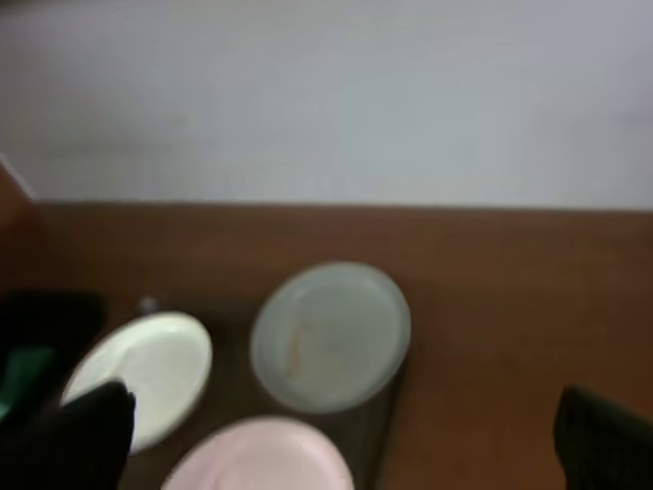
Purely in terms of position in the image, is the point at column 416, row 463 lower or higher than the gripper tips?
Lower.

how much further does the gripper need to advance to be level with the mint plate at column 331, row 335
36.6 cm.

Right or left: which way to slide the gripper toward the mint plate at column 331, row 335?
Left.

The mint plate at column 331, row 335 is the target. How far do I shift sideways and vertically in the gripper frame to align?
Left by 1.5 cm, then down by 25.0 cm.

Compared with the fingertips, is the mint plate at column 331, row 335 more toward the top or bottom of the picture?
Top.

